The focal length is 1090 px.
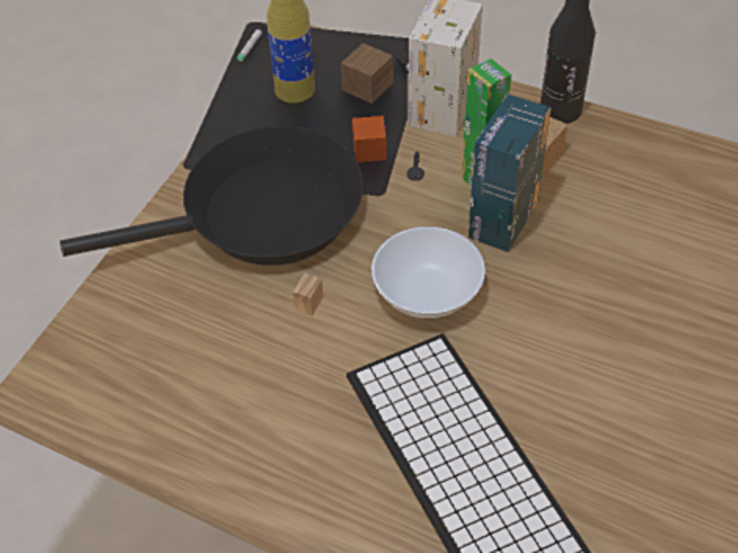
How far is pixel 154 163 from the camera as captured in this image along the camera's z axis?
244.5cm

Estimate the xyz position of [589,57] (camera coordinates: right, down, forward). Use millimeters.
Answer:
(295, -294, 1485)

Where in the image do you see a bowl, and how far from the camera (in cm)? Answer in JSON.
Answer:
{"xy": [428, 271], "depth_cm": 139.1}

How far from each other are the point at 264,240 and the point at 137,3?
5.288 ft

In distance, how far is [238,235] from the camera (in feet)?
4.716

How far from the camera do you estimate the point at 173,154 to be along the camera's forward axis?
2.462m

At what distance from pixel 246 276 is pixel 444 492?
15.70 inches

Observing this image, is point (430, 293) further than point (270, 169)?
No

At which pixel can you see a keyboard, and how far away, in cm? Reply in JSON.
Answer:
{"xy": [478, 489], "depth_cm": 118.1}

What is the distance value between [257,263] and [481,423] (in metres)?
0.370

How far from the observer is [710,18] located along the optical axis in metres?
2.708

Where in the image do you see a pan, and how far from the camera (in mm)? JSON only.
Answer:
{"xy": [257, 198], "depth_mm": 1480}

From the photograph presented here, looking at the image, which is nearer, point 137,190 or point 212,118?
point 212,118

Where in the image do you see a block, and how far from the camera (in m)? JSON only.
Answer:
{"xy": [307, 295], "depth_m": 1.329}

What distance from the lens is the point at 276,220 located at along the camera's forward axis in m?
1.454

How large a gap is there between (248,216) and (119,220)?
95.8 centimetres

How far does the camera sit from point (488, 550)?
1136 millimetres

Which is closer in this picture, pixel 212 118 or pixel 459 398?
pixel 459 398

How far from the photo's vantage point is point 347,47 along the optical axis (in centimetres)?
168.3

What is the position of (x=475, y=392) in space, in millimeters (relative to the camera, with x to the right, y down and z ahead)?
(122, 133, 1259)

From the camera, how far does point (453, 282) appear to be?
1.378m
